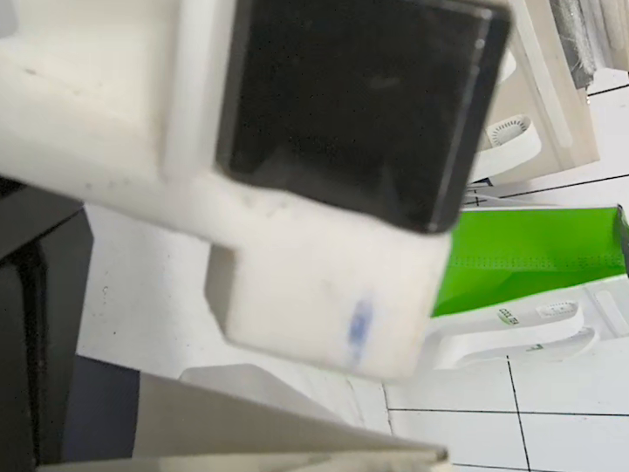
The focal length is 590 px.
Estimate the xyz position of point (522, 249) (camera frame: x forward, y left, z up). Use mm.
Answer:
(477, -163, -8)

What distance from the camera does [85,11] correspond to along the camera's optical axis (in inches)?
3.09

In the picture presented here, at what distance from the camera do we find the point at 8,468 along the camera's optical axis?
0.120 m

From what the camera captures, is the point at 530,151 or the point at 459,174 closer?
the point at 459,174

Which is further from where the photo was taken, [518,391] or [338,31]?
[518,391]

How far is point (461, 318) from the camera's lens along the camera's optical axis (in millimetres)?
483

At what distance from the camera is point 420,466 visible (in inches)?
4.77

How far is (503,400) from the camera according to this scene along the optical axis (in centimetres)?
66.6

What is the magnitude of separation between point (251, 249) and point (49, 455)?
0.295ft

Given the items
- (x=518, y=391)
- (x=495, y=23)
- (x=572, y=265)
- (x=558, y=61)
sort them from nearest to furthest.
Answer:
(x=495, y=23) < (x=558, y=61) < (x=572, y=265) < (x=518, y=391)

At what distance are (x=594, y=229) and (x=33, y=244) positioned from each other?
0.432m

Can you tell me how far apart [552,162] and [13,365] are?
0.455 metres

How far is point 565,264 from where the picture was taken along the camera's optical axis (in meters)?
0.452

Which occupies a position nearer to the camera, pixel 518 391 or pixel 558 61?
pixel 558 61

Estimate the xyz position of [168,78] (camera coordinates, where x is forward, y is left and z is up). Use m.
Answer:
(0.075, 0.019, 0.019)

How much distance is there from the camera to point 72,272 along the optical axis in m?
0.127

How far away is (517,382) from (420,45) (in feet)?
2.113

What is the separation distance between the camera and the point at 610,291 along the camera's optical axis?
44.7cm

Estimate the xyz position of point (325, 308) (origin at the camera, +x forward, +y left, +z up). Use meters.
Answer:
(0.078, -0.001, -0.009)

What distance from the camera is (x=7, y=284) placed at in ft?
0.355

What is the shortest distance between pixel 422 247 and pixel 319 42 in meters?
0.027

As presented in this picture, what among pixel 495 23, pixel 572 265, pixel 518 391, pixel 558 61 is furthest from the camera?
pixel 518 391

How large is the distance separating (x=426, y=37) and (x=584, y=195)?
0.594 meters
